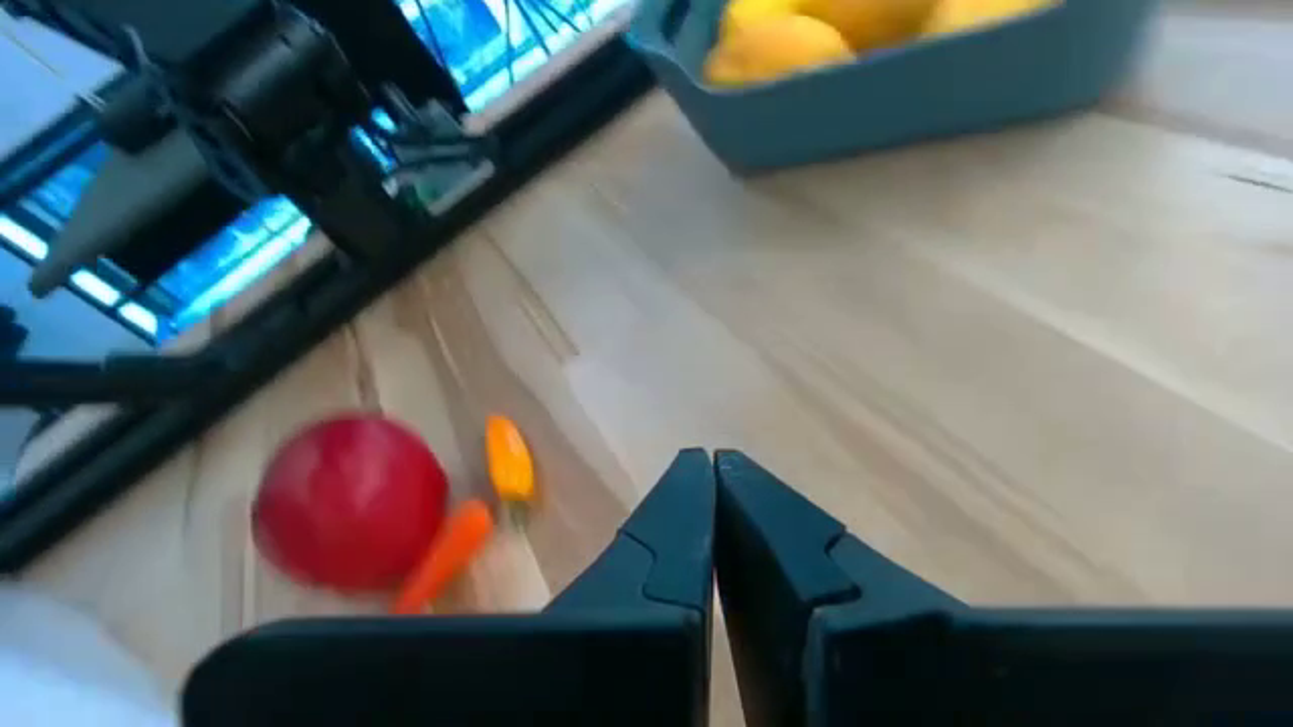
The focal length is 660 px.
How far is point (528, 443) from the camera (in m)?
0.28
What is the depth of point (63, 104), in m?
2.27
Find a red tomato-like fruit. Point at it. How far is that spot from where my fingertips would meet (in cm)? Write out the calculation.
Where the fingertips would meet: at (722, 474), depth ≈ 10.9 cm
Red tomato-like fruit: at (348, 511), depth ≈ 23.2 cm
Ahead = object depth − fingertip depth = 23.2 − 10.9 = 12.3 cm
Right of the fingertips ≈ -12.2 cm
Down from the fingertips ≈ 3.4 cm
Straight-line distance = √(ahead² + right² + down²) = √(12.3² + (-12.2)² + 3.4²) = 17.7 cm
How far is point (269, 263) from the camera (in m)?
0.56
